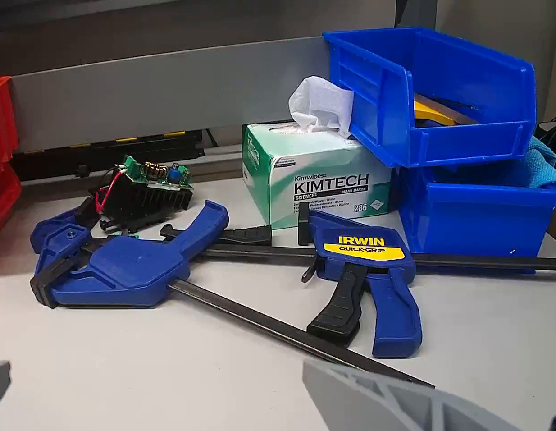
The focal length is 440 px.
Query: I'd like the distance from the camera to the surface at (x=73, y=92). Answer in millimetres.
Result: 416 millimetres.
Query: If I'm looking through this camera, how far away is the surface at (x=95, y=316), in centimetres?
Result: 31.9 centimetres.
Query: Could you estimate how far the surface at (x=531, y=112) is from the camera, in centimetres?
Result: 33.9 centimetres.
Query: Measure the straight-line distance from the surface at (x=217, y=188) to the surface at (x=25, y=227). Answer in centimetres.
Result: 22.7 centimetres.
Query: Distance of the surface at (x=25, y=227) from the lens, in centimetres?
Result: 43.9 centimetres.
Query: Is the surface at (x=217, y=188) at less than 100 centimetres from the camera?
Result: Yes.
